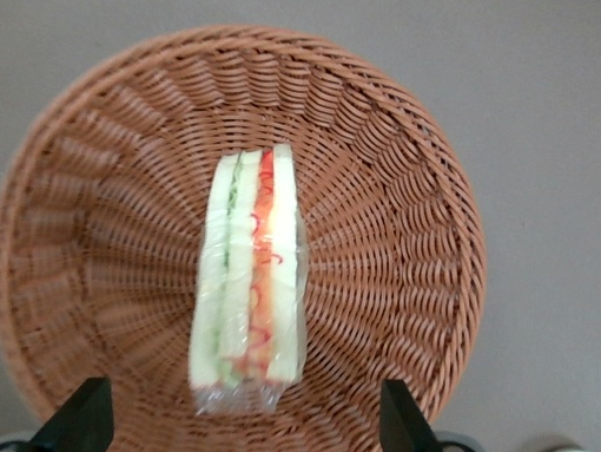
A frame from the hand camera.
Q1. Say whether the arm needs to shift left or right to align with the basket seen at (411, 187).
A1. Right, no doubt.

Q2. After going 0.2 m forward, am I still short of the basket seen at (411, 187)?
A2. No.

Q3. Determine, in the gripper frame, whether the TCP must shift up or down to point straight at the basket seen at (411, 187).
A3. Shift up.

